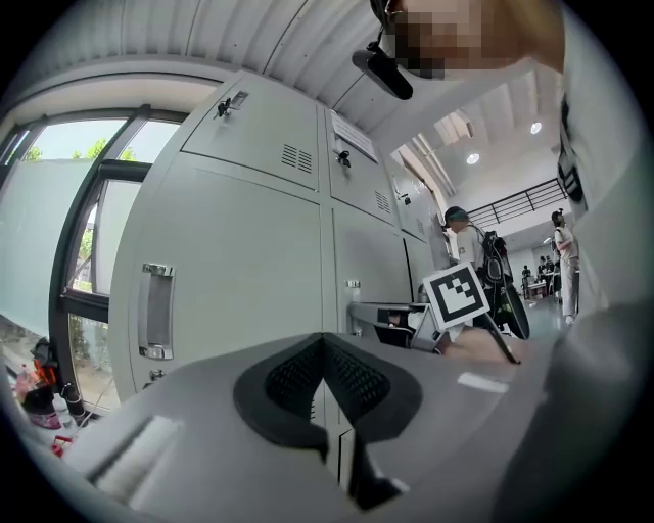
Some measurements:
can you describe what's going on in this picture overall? it's a fisheye view of an indoor space with a tall bank of pale grey lockers next to a dark-framed window. a person with a blurred face leans in at the top right, and more people are standing or gathered further back in a bright, high-ceilinged hall. a gripper with dark, textured fingers is in the foreground.
Which object, point <325, 237> or the hall located at <461, 230>, has more distance to the camera? Answer in a sentence. When point <325, 237> and the hall located at <461, 230> are compared by camera distance, the farther is the hall located at <461, 230>.
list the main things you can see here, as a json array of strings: ["grey lockers", "locker handle", "keys in locker locks", "window", "black and white square marker", "gripper fingers", "people", "railing", "ceiling lights", "clutter on the floor"]
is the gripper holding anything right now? no, nothing visible between its fingers
